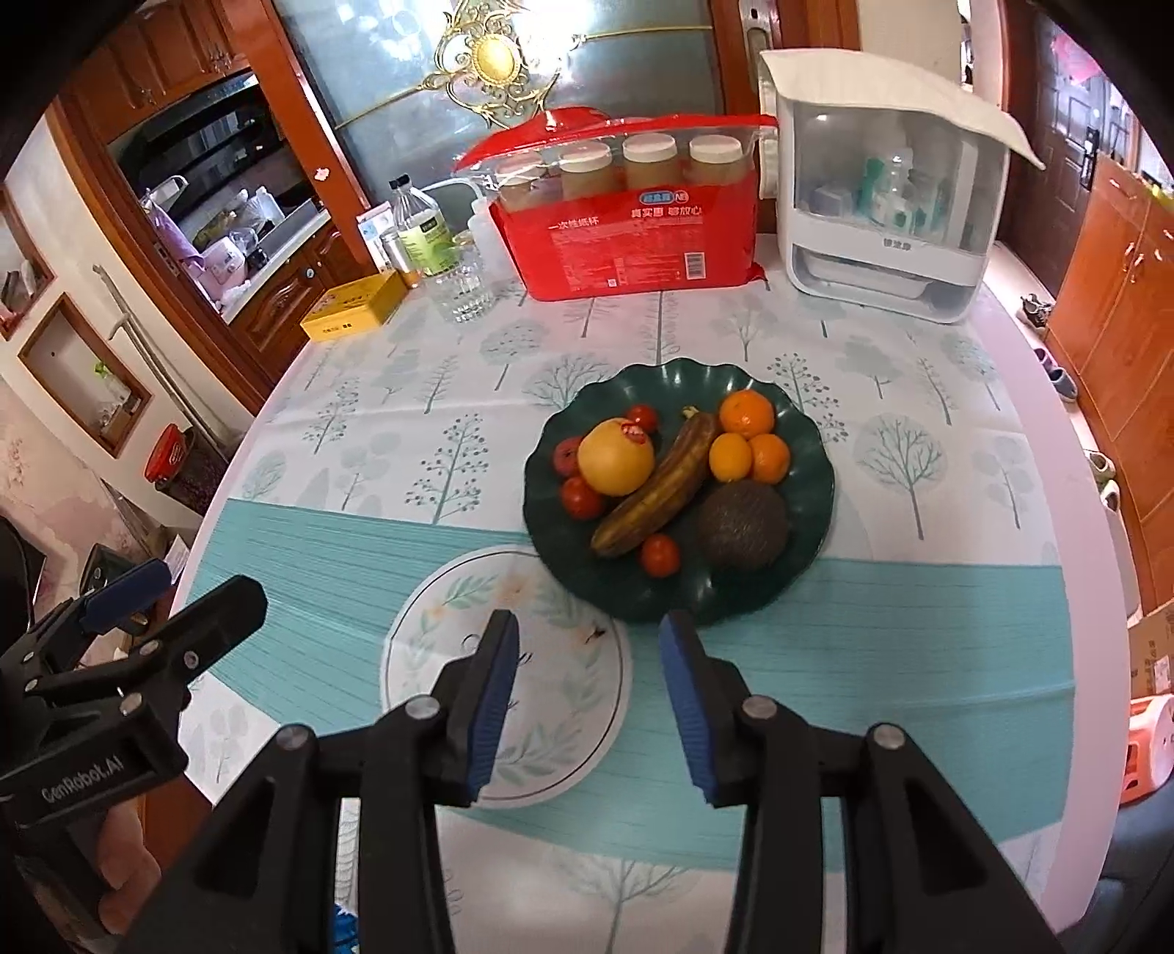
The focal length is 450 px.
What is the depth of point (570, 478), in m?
0.348
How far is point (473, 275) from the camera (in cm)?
52.9
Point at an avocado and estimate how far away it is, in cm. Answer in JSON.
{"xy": [743, 523], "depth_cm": 26.8}
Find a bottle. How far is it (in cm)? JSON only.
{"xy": [420, 228], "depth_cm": 53.6}
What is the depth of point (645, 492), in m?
0.313
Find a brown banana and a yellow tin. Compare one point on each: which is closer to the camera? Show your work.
Brown banana: pixel (661, 489), depth ~ 31.0 cm
Yellow tin: pixel (354, 307), depth ~ 58.1 cm
Depths: 31.0 < 58.1
Closer to the camera: brown banana
